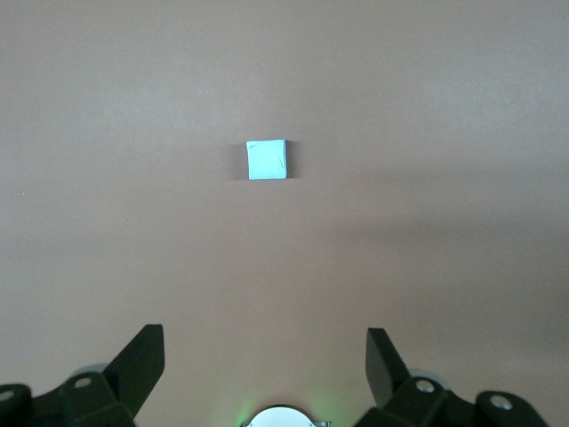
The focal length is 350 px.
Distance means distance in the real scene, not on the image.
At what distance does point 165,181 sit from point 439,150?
484 mm

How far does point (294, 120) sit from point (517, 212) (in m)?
0.43

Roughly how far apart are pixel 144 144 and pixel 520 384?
2.832 ft

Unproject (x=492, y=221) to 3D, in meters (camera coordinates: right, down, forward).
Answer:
(0.371, 0.007, 0.617)

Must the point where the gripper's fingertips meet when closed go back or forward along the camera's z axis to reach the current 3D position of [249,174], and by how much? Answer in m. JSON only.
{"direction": "forward", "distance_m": 0.390}

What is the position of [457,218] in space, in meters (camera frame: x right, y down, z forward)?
(0.307, 0.002, 0.618)

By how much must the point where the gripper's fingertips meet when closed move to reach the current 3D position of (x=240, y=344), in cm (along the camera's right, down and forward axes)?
(-8.3, 19.2, 52.2)

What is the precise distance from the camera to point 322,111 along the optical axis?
584 millimetres

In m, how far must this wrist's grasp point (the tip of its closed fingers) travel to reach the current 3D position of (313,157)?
0.47

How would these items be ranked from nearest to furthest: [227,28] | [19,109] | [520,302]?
1. [227,28]
2. [19,109]
3. [520,302]

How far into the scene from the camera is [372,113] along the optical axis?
1.910ft

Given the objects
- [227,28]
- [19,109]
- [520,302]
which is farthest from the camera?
[520,302]

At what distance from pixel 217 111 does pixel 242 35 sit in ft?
0.42

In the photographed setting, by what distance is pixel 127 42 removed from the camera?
0.57 metres

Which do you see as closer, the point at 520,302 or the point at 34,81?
the point at 34,81

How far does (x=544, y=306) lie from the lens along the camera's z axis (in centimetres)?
65.1

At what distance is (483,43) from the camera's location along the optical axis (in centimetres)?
55.3

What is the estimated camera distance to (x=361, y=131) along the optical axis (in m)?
0.59

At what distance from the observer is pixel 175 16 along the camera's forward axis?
0.56 metres

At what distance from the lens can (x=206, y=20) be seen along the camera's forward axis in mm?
557

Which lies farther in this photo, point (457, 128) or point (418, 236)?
point (418, 236)

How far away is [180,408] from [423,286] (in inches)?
22.14

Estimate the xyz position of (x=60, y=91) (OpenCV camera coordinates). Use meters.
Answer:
(-0.391, -0.217, 0.588)

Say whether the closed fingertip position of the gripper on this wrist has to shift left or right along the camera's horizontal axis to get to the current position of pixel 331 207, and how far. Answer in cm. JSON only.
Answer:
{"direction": "right", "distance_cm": 8.9}

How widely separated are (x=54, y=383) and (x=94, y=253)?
314 mm

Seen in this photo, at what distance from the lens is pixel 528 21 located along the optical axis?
0.55m
